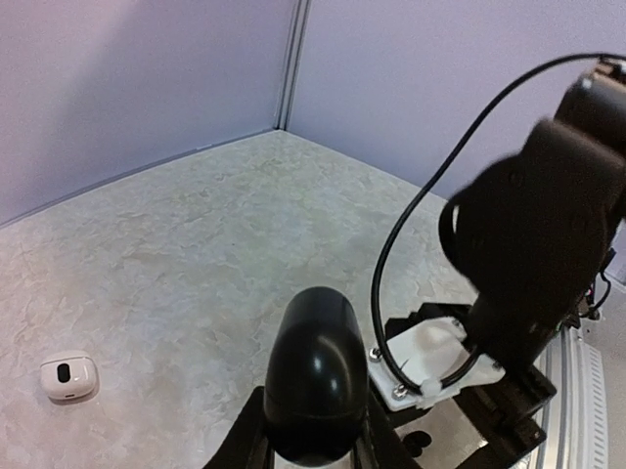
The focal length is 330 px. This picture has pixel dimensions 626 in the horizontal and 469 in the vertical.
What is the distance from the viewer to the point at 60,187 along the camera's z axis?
451mm

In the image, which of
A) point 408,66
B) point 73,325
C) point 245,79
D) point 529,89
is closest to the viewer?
point 73,325

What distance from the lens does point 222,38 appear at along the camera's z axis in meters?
0.605

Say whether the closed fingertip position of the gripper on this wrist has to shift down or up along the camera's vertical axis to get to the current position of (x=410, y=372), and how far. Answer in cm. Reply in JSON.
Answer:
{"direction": "down", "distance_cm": 1.9}

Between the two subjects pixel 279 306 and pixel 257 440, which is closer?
pixel 257 440

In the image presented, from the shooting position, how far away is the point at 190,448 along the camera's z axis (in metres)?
0.212

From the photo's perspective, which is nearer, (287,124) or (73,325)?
(73,325)

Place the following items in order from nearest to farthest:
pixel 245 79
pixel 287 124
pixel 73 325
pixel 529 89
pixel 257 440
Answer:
pixel 257 440, pixel 73 325, pixel 529 89, pixel 245 79, pixel 287 124

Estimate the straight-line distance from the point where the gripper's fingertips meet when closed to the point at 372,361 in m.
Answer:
0.080

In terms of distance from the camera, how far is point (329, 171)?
68.5cm

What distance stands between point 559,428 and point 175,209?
592 millimetres

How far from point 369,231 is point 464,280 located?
0.169 meters

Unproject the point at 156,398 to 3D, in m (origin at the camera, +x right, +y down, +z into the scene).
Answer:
(-0.132, 0.145, 0.242)

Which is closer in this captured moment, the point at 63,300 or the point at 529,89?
the point at 63,300

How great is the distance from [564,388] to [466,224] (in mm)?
386

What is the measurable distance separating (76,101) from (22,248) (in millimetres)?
245

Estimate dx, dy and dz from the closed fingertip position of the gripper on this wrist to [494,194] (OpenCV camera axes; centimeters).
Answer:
(6.6, -6.5, 1.4)

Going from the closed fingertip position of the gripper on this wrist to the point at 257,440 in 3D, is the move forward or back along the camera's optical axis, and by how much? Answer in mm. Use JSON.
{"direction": "back", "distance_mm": 27}

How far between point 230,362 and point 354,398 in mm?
256

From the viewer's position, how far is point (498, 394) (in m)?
0.151

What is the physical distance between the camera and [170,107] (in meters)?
0.586

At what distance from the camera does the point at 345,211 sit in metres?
0.562

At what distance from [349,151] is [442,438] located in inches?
28.36

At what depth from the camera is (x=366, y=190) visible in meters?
0.646

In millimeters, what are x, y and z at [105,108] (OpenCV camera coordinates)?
(-348, -205, 466)

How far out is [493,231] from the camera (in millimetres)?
108

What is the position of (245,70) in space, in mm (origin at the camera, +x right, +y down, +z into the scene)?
(-153, -373, 710)
